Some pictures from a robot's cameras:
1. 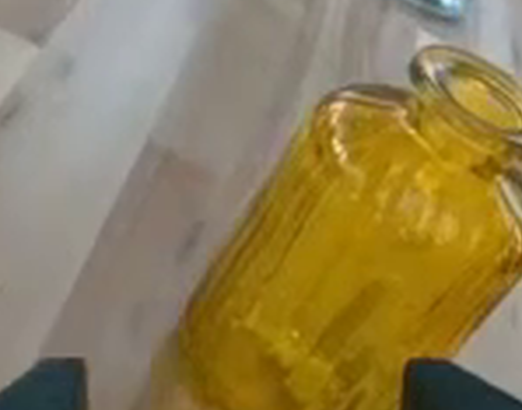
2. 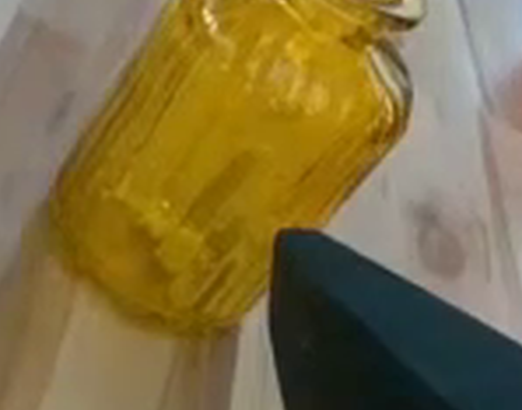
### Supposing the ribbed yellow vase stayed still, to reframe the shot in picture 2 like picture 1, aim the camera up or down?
up

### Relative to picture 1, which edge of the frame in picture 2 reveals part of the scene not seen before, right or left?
right

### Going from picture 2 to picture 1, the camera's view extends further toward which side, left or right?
left

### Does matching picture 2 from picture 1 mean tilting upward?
no

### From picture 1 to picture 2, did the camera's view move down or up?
down

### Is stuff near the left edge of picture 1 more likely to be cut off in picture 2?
yes

